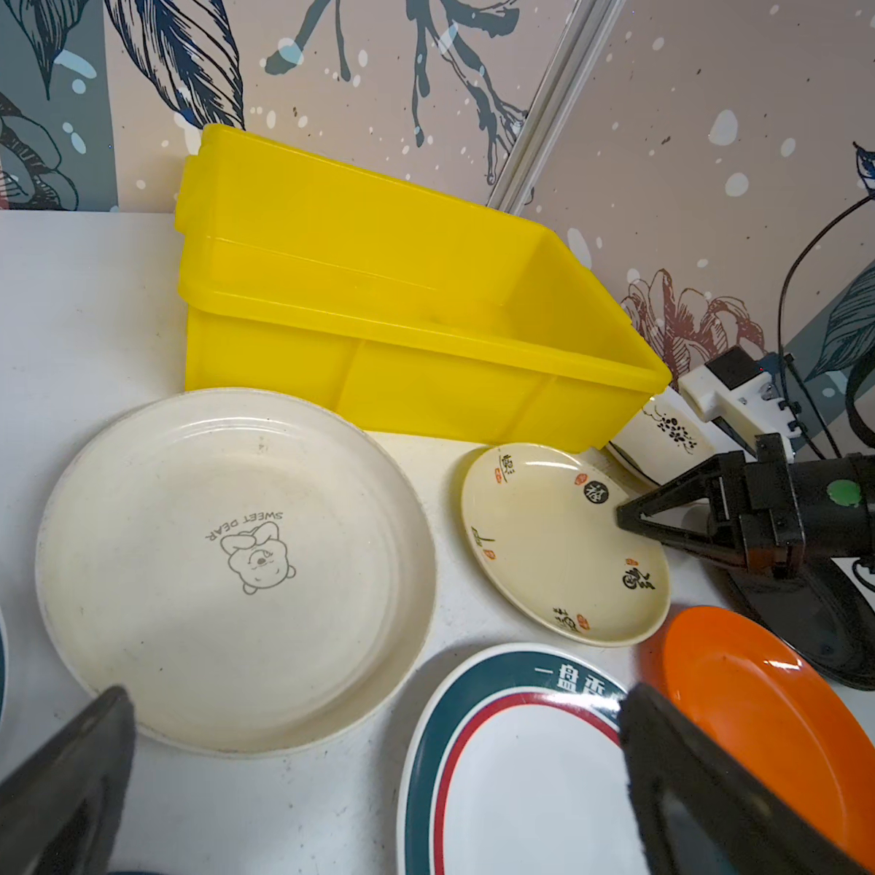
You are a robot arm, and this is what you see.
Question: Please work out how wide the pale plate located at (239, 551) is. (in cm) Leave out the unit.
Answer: 20

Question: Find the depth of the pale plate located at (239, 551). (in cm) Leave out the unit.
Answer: 28

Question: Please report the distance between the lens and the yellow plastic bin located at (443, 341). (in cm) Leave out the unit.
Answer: 32

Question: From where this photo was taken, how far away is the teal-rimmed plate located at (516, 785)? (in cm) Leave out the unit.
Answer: 24

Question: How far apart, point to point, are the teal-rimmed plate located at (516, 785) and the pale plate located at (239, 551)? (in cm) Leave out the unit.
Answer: 18

